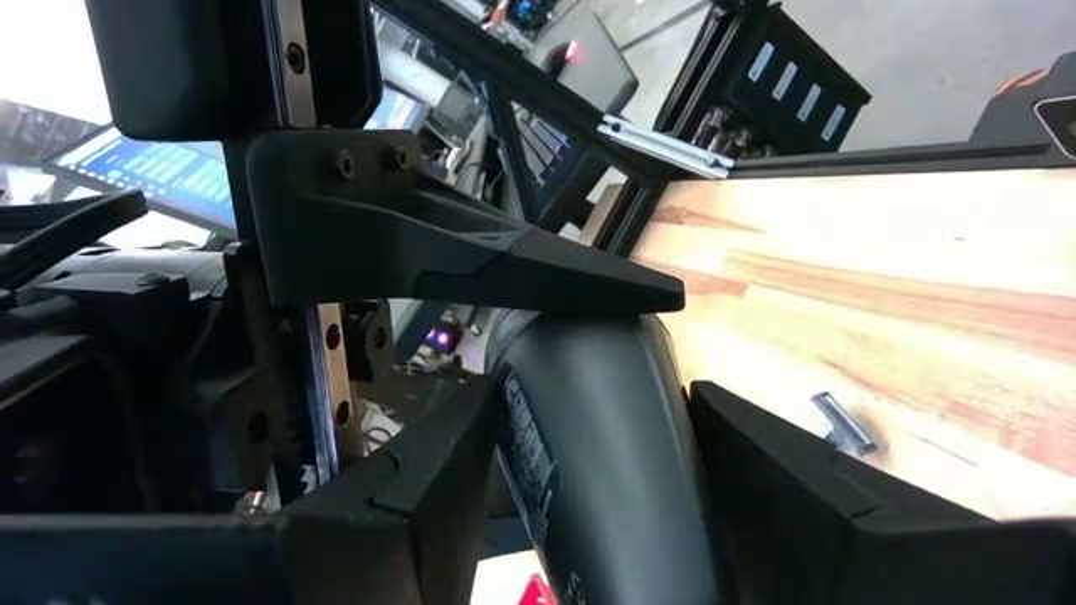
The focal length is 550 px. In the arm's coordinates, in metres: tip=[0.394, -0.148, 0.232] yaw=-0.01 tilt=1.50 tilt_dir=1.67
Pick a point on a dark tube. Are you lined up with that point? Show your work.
Dark tube: at (589, 454)
Spot straight below the gripper: (592, 403)
Error right in the picture: about 0.007 m
Error up in the picture: about -0.026 m
Picture right, in the arm's axes = (cos(yaw), sin(yaw)) = (cos(-0.01), sin(-0.01)) = (1.000, -0.010)
Picture up, in the arm's axes = (-sin(yaw), cos(yaw)) = (0.010, 1.000)
Move = error right * picture right + error up * picture up = 0.007 * (1.000, -0.010) + (-0.026) * (0.010, 1.000) = (0.007, -0.026) m
New position = tip + move = (0.394, -0.148) + (0.007, -0.026) = (0.401, -0.174) m
Length of the move = sqrt(0.007^2 + (-0.026)^2) = 0.027 m
Lined up (within 0.02 m)? 0.027 >= 0.02, so no
